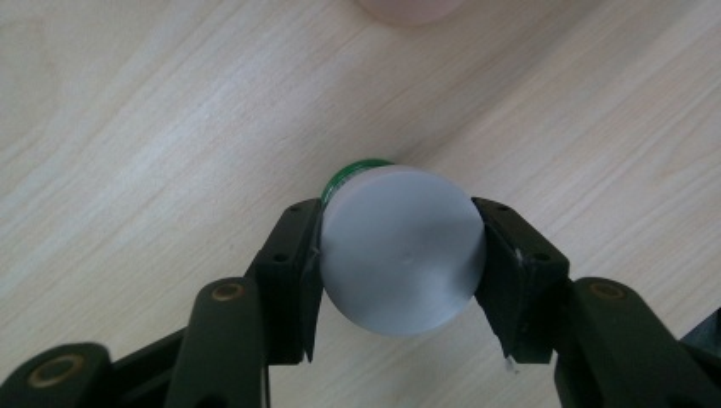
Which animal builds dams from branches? The beaver
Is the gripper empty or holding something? Holding something
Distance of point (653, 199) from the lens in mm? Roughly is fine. The depth is 155 millimeters.
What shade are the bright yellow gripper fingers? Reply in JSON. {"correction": "the gripper fingers are not bright yellow", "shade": "dark, nearly black"}
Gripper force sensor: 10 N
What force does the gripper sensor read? The gripper force sensor reads 10 N.
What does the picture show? A dark two-fingered gripper holds an object with a round whitish top over a light wood-grain surface.
